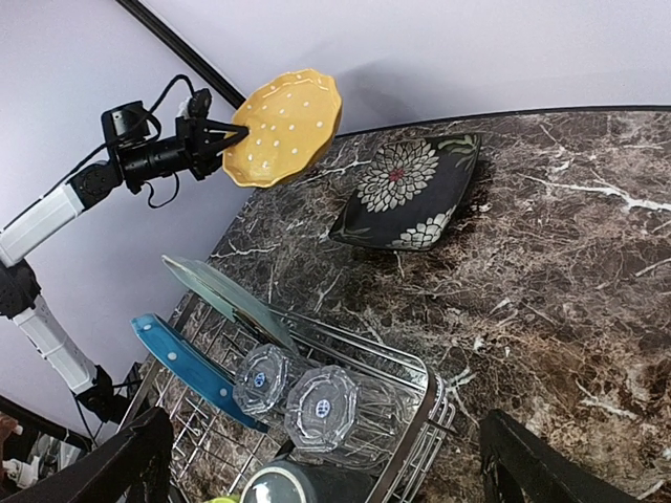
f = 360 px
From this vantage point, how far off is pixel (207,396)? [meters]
0.292
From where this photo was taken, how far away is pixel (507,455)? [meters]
0.076
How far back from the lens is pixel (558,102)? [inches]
15.7
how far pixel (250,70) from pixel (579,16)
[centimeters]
68.7
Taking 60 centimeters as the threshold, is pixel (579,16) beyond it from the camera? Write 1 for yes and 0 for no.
0
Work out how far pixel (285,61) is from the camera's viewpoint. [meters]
0.666
